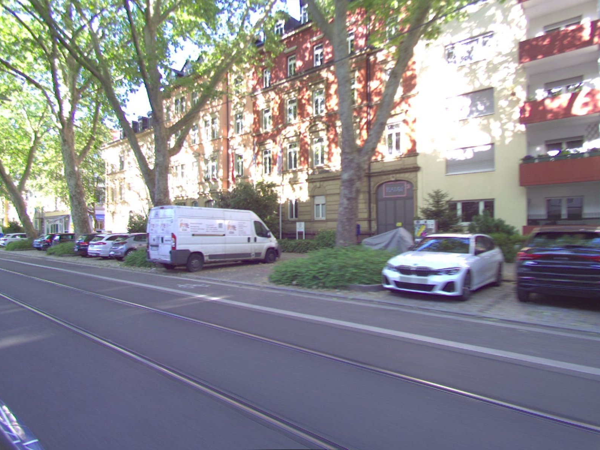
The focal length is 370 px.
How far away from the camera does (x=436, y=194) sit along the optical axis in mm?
20576

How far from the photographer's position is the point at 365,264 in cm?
981

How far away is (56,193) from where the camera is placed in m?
43.9

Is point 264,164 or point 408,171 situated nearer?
point 408,171

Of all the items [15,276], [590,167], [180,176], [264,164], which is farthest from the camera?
[180,176]

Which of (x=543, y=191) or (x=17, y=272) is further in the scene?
(x=543, y=191)

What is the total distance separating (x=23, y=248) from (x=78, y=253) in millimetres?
13910

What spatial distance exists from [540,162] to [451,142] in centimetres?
449

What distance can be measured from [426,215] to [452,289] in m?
13.9

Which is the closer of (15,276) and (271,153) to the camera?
(15,276)

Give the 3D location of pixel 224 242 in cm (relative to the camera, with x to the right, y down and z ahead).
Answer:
(-307, 69, 1508)

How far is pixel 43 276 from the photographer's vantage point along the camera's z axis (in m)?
13.0

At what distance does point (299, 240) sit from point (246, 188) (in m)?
4.92

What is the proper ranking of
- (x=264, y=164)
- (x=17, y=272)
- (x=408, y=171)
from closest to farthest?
(x=17, y=272) < (x=408, y=171) < (x=264, y=164)

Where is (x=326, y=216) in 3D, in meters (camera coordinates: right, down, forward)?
(1.78, -0.53, 25.11)

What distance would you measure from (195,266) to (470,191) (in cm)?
1415

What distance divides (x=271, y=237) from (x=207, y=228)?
3529mm

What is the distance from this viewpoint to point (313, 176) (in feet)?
84.9

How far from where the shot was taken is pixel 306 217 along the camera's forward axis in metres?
26.3

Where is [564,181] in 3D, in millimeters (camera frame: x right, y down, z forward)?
(11404, -1835, 16199)

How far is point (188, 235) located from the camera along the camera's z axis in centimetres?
1386

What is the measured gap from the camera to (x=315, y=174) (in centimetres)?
2570

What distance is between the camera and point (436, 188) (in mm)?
20528
